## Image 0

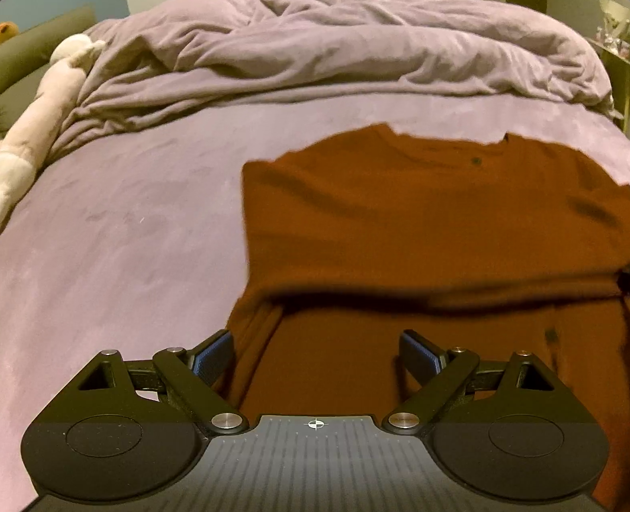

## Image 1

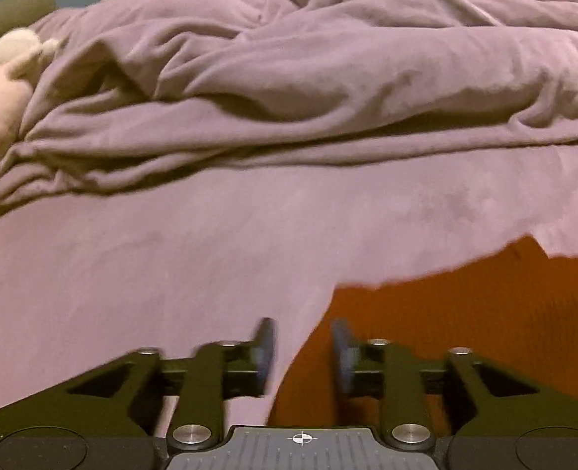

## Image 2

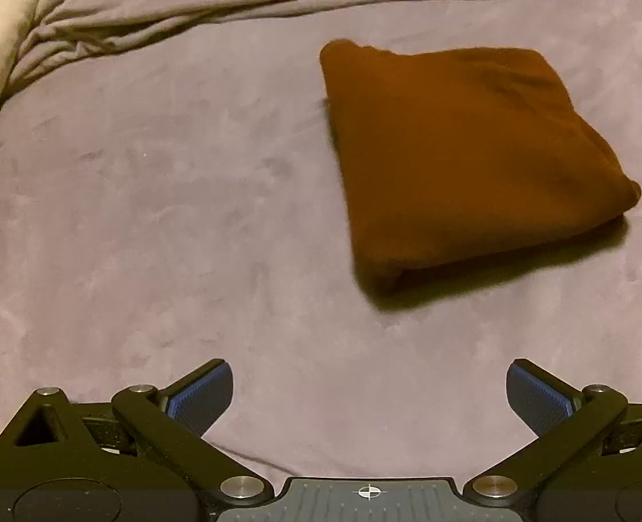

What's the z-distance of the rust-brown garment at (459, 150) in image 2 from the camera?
approximately 12.0 inches
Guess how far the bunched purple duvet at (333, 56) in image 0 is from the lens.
approximately 17.0 inches
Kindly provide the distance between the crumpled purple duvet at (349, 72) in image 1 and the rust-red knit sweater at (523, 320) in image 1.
approximately 11.8 inches
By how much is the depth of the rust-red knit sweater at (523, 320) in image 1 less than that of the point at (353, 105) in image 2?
6.6 inches
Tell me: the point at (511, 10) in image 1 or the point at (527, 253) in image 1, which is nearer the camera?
the point at (527, 253) in image 1
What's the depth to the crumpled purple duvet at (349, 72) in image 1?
approximately 14.5 inches
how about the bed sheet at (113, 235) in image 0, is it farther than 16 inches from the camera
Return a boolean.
false
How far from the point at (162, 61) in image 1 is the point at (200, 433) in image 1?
approximately 19.7 inches
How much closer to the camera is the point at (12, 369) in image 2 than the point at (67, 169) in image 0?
4.0 inches
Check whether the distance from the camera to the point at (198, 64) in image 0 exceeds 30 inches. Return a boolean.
false
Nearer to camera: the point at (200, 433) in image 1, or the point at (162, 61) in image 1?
the point at (200, 433) in image 1
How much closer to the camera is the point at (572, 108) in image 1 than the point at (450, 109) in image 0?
2.6 inches
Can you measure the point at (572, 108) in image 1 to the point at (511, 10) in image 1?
approximately 7.9 inches
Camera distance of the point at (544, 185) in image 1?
approximately 11.0 inches
